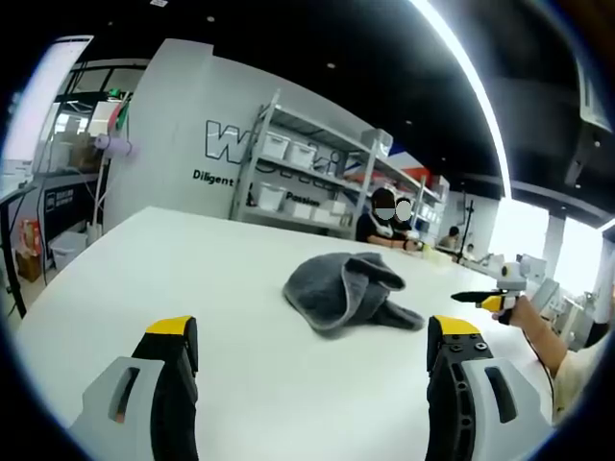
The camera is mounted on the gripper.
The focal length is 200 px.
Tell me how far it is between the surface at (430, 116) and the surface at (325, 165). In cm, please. Approx. 192.5 cm.
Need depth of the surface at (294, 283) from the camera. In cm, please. Approx. 33.4 cm.
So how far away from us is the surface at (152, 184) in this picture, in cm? Approx. 181.3 cm.
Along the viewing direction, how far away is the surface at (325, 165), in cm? Approx. 302.9 cm.
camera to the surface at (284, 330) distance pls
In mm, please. Approx. 250 mm.
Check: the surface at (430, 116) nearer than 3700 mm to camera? Yes.
